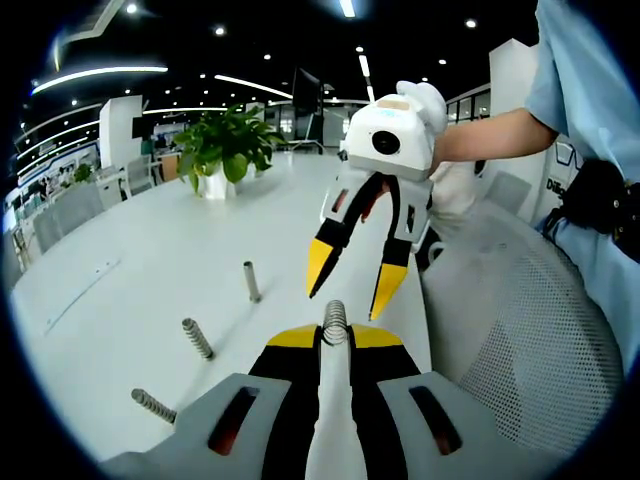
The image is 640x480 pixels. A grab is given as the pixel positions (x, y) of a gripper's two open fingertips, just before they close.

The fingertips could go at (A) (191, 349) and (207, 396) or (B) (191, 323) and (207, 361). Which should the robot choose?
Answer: B

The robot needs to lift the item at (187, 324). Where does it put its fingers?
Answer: [[177, 347], [223, 334]]

